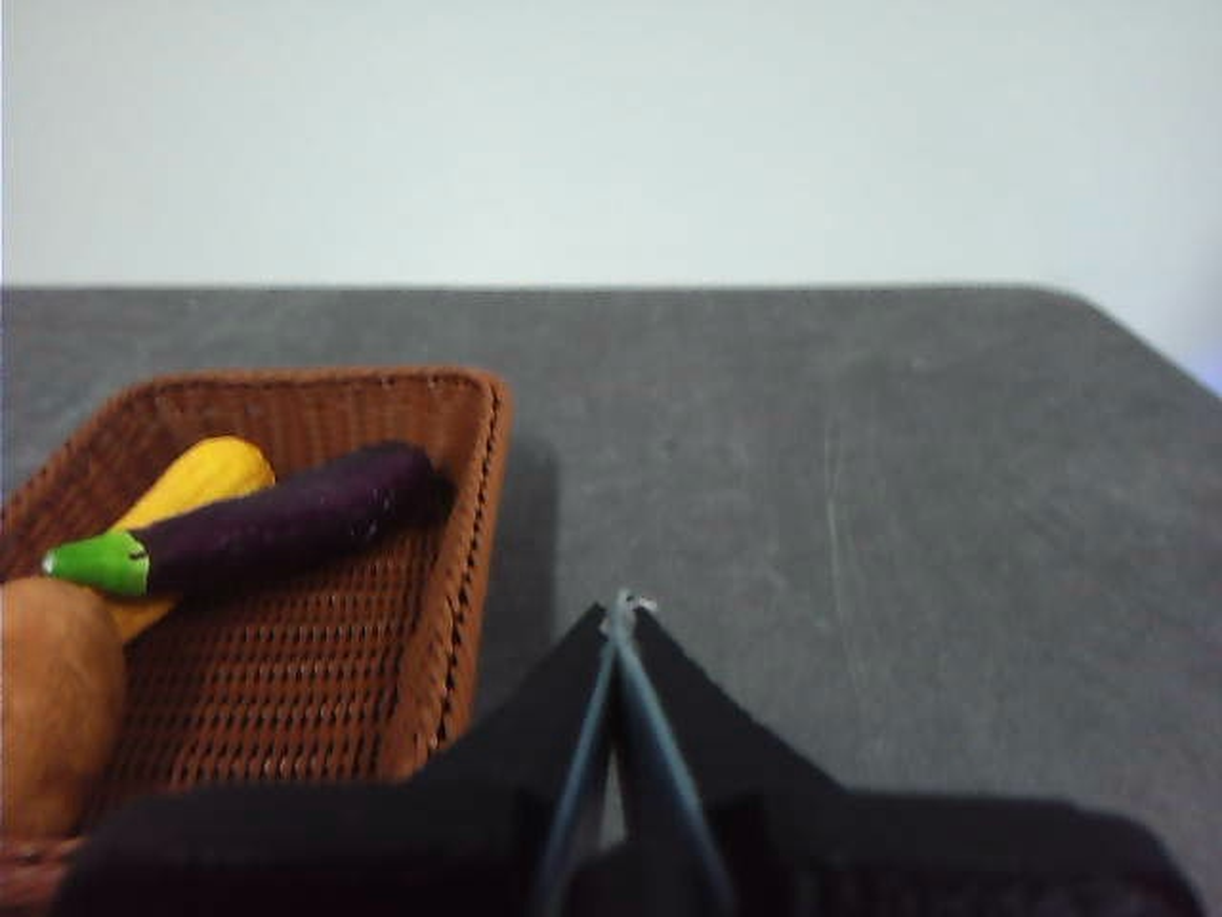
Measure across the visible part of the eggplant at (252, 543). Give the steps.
Physical size ≈ 3.5 cm
Opposite edges: (237, 495), (264, 579)
Size in pixels = sqrt((264 - 237)^2 + (579 - 495)^2) = 88 px
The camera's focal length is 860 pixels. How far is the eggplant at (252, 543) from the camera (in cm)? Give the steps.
Depth = focal length * physical size / size in pixels = 860 * 3.5 / 88 = 34.2 cm
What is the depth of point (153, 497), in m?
0.353
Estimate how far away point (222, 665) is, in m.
0.330
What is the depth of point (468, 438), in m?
0.421
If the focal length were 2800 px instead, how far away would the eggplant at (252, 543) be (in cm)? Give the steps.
Depth = focal length * physical size / size in pixels = 2800 * 3.5 / 88 = 111.4 cm
